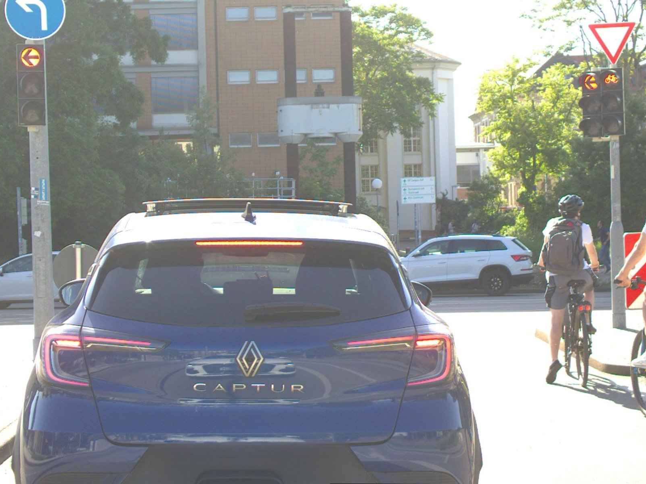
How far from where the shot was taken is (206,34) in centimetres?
7949

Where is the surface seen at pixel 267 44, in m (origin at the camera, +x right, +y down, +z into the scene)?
(-3.16, -11.31, 79.41)

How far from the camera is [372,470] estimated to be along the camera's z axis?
4892mm

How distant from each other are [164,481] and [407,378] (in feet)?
3.08

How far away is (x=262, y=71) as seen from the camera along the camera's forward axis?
79.5 meters

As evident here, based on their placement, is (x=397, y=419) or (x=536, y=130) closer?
(x=397, y=419)

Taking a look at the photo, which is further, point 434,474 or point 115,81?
point 115,81

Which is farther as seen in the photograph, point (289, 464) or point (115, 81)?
point (115, 81)

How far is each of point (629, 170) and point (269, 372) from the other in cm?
3499

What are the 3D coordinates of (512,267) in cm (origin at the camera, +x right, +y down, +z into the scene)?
(505, 66, 3696)

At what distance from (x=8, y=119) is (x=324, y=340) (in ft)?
161

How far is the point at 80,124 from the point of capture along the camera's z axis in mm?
52682

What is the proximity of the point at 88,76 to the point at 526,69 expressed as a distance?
3233 cm

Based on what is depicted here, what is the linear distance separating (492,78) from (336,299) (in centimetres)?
7495

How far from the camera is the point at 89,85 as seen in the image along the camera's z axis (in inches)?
2127

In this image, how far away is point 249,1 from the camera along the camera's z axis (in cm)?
7937

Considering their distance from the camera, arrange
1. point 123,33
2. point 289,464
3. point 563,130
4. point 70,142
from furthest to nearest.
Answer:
point 563,130 > point 123,33 > point 70,142 > point 289,464

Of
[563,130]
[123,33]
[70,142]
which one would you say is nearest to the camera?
[70,142]

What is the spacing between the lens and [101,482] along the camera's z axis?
484 centimetres

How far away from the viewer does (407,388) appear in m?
4.96

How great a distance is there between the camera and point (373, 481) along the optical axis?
483 centimetres

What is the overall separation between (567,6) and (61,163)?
97.0 feet

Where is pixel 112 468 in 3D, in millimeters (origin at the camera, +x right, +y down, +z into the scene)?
(-740, 790, 4851)
